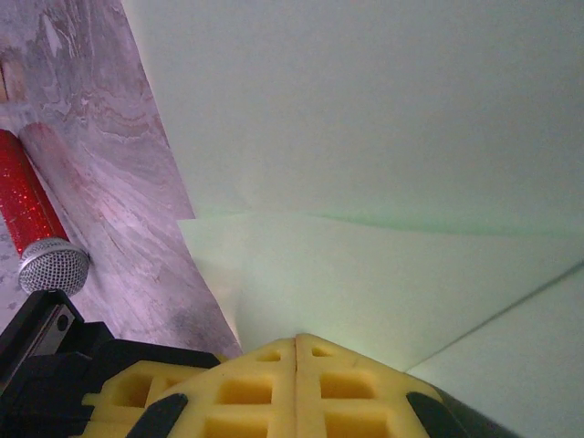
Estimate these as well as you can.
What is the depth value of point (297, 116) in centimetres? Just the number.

6.6

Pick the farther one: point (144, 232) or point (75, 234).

point (75, 234)

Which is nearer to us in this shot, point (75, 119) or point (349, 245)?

point (349, 245)

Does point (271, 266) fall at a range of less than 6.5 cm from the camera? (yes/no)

no

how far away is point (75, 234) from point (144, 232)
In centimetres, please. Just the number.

20.3

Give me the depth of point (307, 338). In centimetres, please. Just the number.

8.7

